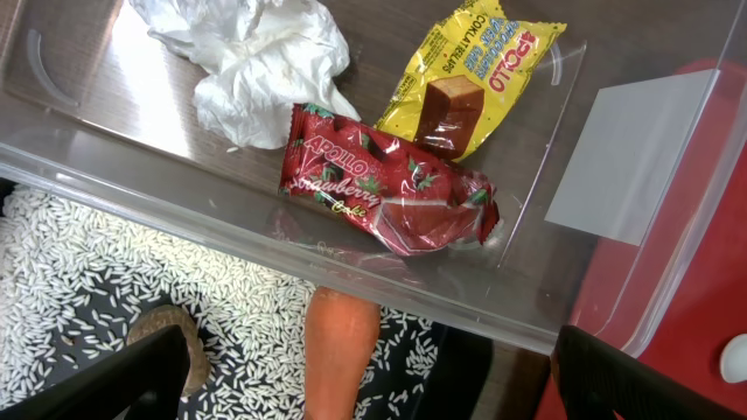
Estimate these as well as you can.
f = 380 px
the red wrapper @ (413, 198) how wide
[centimetres] Answer in JSON.
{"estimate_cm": 4.9}
How much length does the red wrapper @ (413, 198) have (centimetres)? Answer in JSON.
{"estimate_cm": 10.7}
